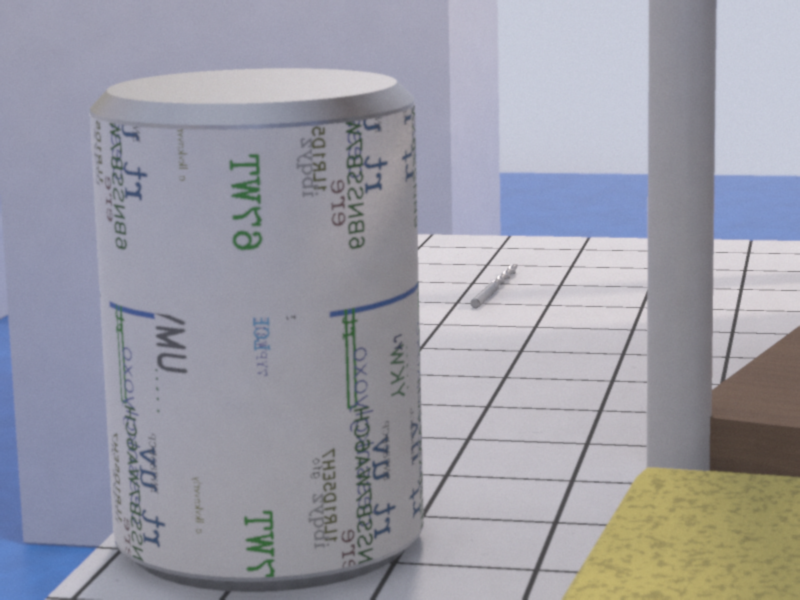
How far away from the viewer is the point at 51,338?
2392 mm

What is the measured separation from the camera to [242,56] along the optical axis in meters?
2.268

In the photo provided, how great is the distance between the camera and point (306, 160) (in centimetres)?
43.3

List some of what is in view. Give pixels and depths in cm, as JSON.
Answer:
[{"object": "can", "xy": [260, 324], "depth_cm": 43.8}]

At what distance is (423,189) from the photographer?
7.412 ft

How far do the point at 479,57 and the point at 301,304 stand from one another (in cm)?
199.6

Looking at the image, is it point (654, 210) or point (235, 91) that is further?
point (654, 210)

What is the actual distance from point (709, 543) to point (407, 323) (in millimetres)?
109

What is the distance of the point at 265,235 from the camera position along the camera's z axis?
434 millimetres

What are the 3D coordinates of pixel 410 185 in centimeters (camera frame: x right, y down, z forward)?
(0.2, -2.6, 45.8)

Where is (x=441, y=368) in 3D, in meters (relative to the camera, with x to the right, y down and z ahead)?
(0.013, 0.022, 0.644)

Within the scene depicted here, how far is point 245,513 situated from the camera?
0.448m

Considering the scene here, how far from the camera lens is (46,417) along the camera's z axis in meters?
2.416

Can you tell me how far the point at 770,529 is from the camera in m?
0.383

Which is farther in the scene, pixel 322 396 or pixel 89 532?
pixel 89 532

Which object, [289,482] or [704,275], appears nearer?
[289,482]

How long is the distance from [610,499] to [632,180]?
4.453m

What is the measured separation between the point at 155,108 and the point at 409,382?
0.086 meters
